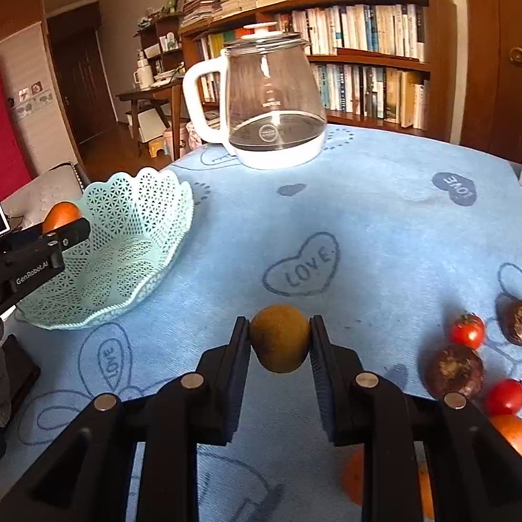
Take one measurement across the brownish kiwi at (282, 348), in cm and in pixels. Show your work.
Actual size ≈ 2.8 cm
Edges: (275, 304), (287, 373)
Size in the image = sqrt((287 - 275)^2 + (373 - 304)^2) = 70 px
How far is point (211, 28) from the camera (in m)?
1.314
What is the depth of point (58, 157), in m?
2.745
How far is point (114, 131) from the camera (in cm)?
409.7
